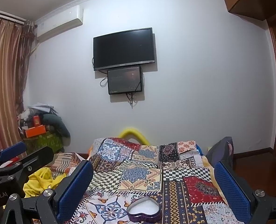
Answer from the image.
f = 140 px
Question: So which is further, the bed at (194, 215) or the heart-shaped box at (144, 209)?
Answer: the heart-shaped box

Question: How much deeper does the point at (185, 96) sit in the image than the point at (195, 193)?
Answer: Estimated 118 centimeters.

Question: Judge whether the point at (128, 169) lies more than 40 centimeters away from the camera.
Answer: yes

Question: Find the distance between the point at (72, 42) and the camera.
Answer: About 172 centimeters.

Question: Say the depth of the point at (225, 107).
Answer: It's 152 centimeters away.

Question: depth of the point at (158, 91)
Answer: 163 centimeters or so.

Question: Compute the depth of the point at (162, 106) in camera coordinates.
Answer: 165 centimeters.

